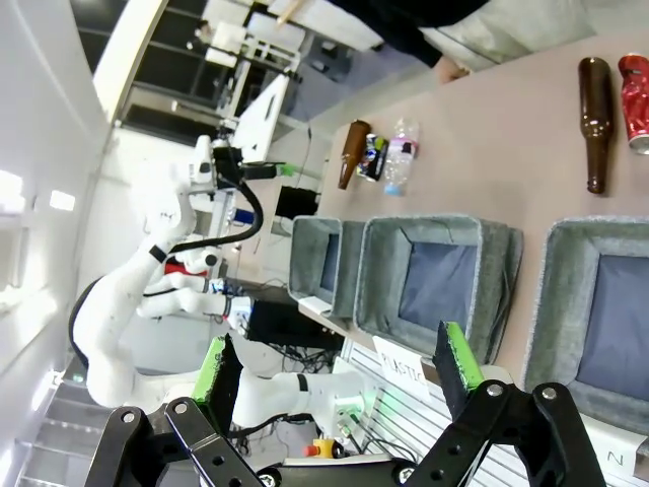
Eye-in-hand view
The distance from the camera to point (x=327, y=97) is 344 cm.
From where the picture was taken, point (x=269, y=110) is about 202 cm away.
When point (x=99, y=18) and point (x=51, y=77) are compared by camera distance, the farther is point (x=99, y=18).
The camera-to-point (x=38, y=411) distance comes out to 243 cm.
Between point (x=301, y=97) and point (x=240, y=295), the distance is 304 cm.
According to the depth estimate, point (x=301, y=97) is 413 cm from the camera.
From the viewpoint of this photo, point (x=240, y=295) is 187 cm away.
